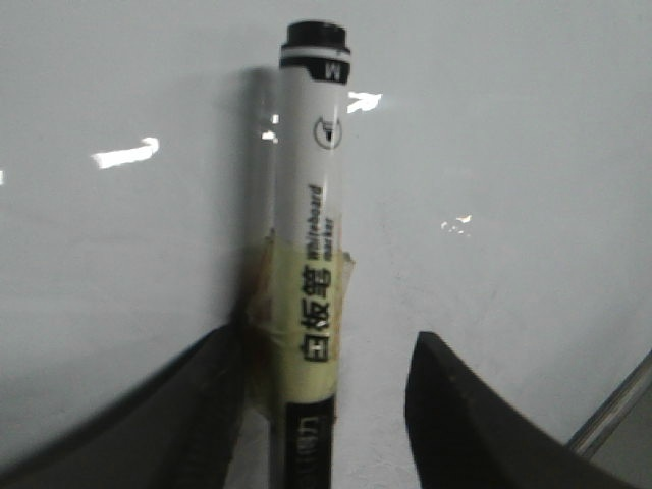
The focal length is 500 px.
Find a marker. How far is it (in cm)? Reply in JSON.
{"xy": [316, 55], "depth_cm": 9.2}
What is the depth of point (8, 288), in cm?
8.9
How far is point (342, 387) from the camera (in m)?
0.148
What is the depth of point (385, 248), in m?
0.150
